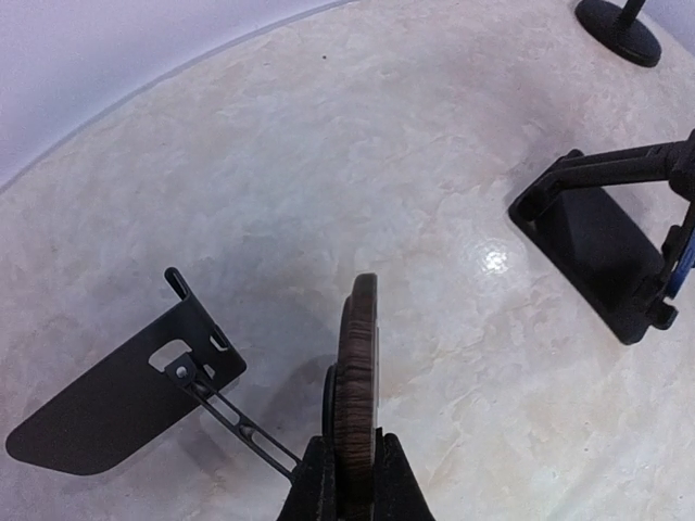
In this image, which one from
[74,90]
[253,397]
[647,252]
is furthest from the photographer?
[74,90]

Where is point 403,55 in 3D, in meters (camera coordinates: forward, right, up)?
(0.265, 0.042, 0.158)

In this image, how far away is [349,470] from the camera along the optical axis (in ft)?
0.250

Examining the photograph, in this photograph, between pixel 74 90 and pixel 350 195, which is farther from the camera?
pixel 74 90

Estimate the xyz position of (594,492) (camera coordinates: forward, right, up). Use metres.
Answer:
(0.150, 0.132, -0.124)

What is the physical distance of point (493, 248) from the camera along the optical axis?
0.669 feet

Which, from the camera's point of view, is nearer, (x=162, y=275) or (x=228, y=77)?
(x=162, y=275)

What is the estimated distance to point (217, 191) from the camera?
21.7cm

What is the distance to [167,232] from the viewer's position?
0.678 feet

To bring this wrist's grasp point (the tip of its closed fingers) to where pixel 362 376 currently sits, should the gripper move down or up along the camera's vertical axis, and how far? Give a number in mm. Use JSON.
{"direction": "up", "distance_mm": 25}

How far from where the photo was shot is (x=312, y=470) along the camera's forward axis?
7.4cm

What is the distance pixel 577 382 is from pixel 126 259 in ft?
0.865

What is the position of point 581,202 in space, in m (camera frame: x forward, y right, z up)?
(0.208, 0.145, 0.037)

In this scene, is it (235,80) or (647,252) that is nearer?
(647,252)

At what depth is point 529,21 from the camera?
0.297 m

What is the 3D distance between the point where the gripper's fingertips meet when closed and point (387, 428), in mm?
81

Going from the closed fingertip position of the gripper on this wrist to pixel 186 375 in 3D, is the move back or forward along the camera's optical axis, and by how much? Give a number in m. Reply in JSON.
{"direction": "forward", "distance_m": 0.031}

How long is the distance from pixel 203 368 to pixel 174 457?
0.070 meters

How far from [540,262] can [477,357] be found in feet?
0.225

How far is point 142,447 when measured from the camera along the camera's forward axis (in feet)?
0.529

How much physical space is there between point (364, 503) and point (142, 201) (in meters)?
0.215

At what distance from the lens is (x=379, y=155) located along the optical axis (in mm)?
227

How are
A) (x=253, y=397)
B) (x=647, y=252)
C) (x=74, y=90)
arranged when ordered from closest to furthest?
(x=253, y=397), (x=647, y=252), (x=74, y=90)

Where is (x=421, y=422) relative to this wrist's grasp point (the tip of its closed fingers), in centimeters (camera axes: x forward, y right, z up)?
(7.5, 3.3, -2.6)

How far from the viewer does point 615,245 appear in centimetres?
19.8

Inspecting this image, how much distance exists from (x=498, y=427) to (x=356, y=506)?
0.401ft

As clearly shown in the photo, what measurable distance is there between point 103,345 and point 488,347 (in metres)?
0.208
